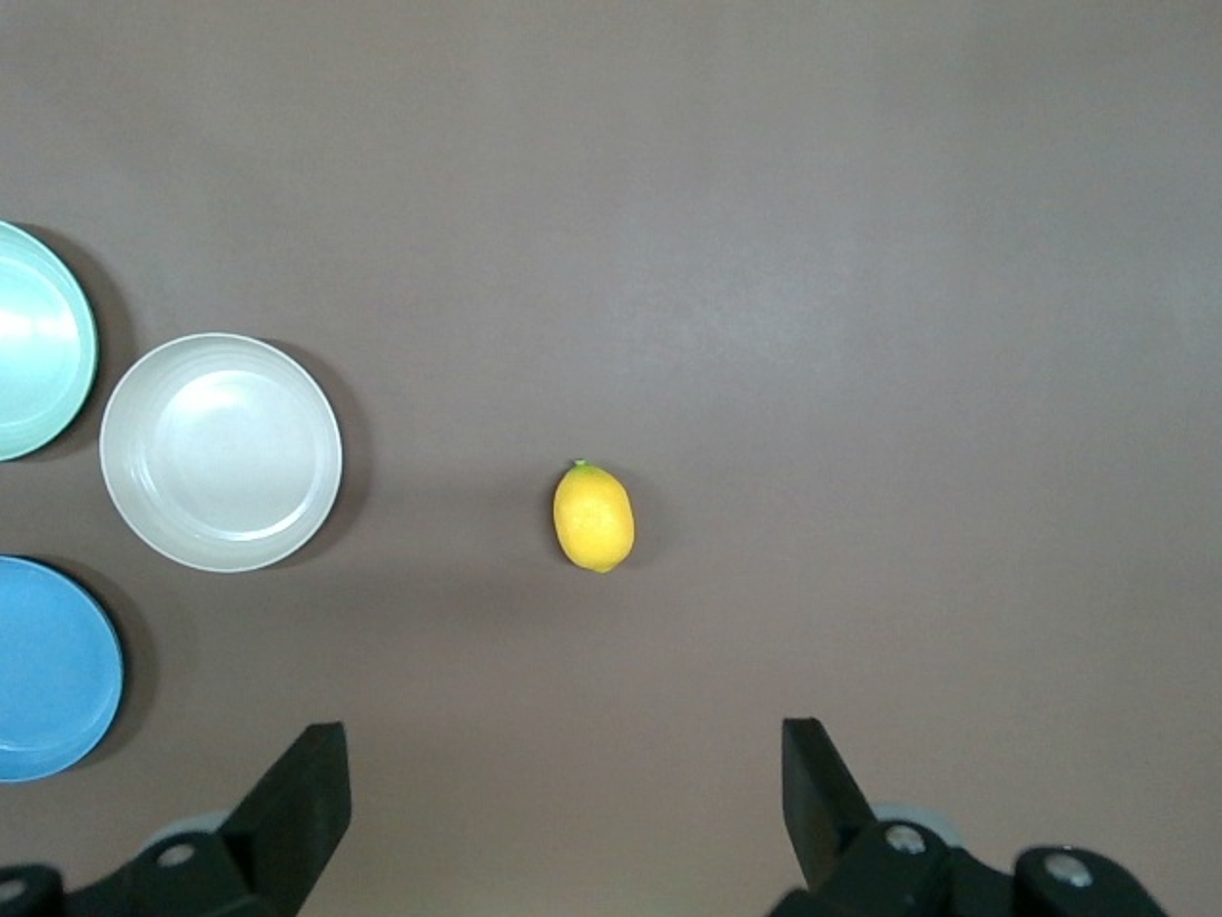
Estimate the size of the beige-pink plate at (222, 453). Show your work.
Real size ≈ 19.9 cm
Edges: (100, 452), (342, 452)
Size in pixels = 342 − 100 = 242 px
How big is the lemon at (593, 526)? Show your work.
Real size ≈ 8.4 cm
Edges: (593, 465), (593, 570)
Size in pixels = 570 − 465 = 105 px
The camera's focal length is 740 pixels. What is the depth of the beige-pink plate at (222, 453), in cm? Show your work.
Depth = focal length × real size / size in pixels = 740 × 19.9 / 242 = 60.9 cm
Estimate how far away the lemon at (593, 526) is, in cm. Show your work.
Depth = focal length × real size / size in pixels = 740 × 8.4 / 105 = 59.2 cm
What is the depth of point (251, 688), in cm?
65.1
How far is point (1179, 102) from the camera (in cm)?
60.9
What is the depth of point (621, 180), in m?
0.611
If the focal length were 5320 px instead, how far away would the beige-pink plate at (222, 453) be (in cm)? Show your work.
Depth = focal length × real size / size in pixels = 5320 × 19.9 / 242 = 437.5 cm
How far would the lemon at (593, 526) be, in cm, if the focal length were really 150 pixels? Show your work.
Depth = focal length × real size / size in pixels = 150 × 8.4 / 105 = 12.0 cm
